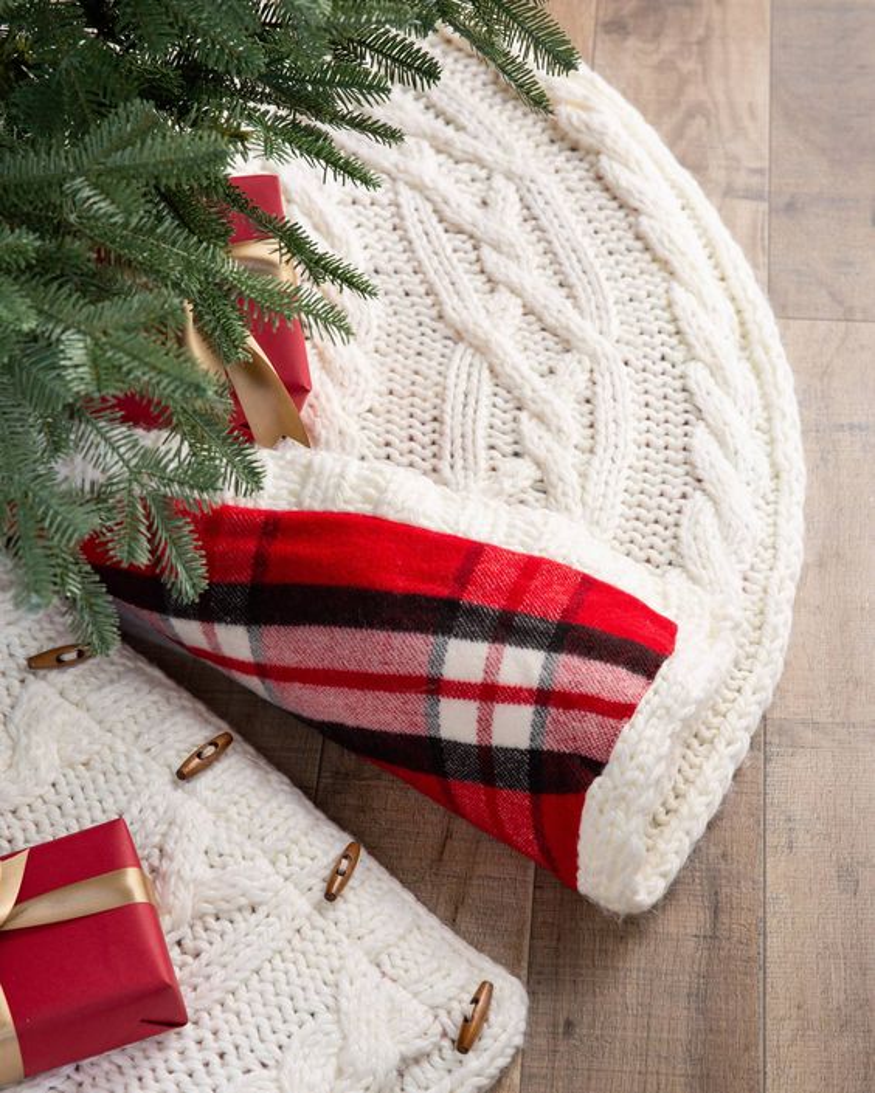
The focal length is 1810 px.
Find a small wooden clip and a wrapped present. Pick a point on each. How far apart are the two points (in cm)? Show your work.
Small wooden clip: at (475, 1017), depth ~ 124.5 cm
Wrapped present: at (267, 340), depth ~ 129.3 cm
Difference across the image ~ 49.5 cm
Depth difference = 129.3 - 124.5 = 4.8 cm
Distance = sqrt(difference across the image**2 + depth difference**2) = sqrt(49.5**2 + 4.8**2) = 49.7 cm
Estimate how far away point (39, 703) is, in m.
1.29
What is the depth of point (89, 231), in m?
1.03
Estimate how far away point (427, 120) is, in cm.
144.8
